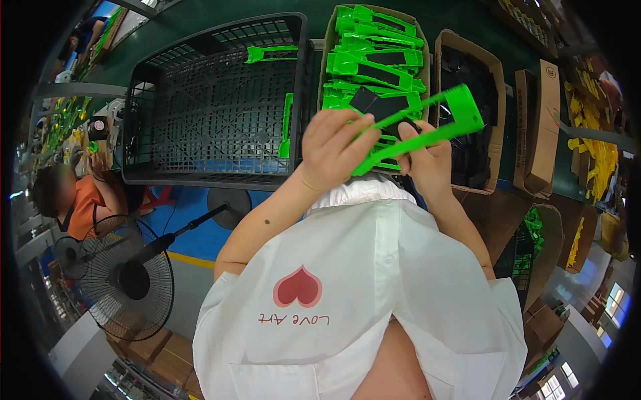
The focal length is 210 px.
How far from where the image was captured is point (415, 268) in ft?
0.642

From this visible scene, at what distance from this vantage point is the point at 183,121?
19.50 inches

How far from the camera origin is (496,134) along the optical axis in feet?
1.315

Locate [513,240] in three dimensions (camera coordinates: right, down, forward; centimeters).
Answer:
(68.7, 11.6, 50.8)

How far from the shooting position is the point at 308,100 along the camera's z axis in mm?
461

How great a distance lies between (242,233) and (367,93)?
0.869ft

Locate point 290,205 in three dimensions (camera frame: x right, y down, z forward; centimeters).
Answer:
(-4.7, -0.4, 28.1)

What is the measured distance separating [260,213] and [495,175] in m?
0.583

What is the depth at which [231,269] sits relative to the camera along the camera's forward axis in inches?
10.75

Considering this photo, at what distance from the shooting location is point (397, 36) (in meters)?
0.326

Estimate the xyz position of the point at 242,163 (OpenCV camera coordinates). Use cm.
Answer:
(-22.0, -12.3, 51.6)

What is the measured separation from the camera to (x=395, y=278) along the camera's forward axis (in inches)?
7.16

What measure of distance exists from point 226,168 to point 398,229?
1.591ft

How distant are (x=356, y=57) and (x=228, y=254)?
427 millimetres

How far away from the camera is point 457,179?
0.449 meters

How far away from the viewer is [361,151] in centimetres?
19.7

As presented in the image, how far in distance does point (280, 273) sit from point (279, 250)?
0.033m

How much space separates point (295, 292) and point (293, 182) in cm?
15.2
